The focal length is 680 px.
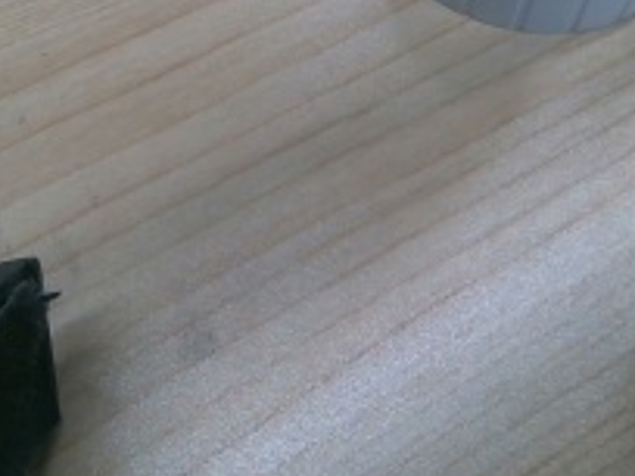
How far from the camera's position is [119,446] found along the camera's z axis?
92 mm

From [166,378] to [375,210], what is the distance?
0.042 metres

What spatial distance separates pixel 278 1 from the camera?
0.426ft

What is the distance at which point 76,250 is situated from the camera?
10.5cm

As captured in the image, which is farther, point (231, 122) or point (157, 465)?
point (231, 122)

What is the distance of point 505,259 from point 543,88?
3.5 cm

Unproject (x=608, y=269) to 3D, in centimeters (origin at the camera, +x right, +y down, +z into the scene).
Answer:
(4.5, 0.5, 10.5)

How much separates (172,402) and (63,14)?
0.260 ft

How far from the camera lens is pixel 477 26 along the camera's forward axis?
0.419 feet

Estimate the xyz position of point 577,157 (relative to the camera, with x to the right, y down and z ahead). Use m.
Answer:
(0.043, -0.014, 0.115)

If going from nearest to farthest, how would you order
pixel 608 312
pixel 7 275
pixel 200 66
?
pixel 7 275 → pixel 608 312 → pixel 200 66

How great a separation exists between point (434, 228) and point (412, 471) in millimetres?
38

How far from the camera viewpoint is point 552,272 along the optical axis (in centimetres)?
10.5

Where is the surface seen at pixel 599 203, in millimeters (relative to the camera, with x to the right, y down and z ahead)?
(46, -6, 111)

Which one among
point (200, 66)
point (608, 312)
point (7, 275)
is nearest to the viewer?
point (7, 275)

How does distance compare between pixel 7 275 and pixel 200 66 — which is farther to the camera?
pixel 200 66

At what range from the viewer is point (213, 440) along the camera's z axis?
92 millimetres

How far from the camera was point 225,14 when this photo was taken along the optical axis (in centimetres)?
12.8

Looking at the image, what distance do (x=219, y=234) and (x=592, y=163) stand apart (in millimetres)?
63

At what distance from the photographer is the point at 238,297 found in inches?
4.01

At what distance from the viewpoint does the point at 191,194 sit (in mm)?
110

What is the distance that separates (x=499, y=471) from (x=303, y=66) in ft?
0.246
